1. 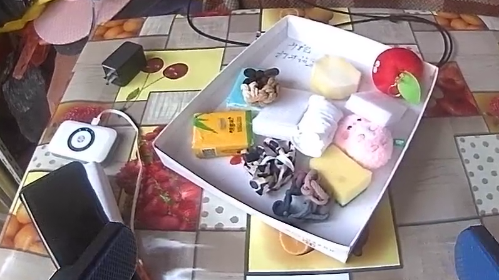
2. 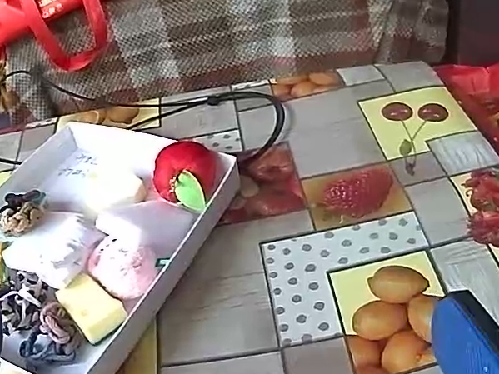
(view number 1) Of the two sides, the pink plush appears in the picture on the right.
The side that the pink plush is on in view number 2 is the left.
